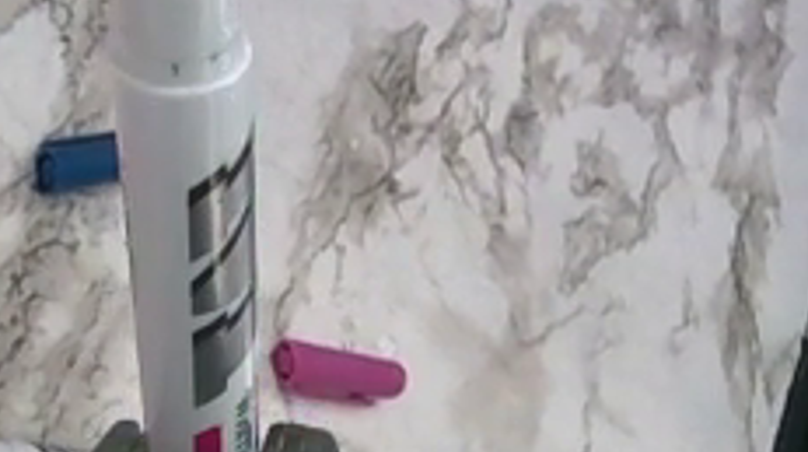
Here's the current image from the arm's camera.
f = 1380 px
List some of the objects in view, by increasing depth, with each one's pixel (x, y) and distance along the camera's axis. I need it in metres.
blue marker cap: [71, 162], 0.339 m
pink marker cap: [302, 366], 0.366 m

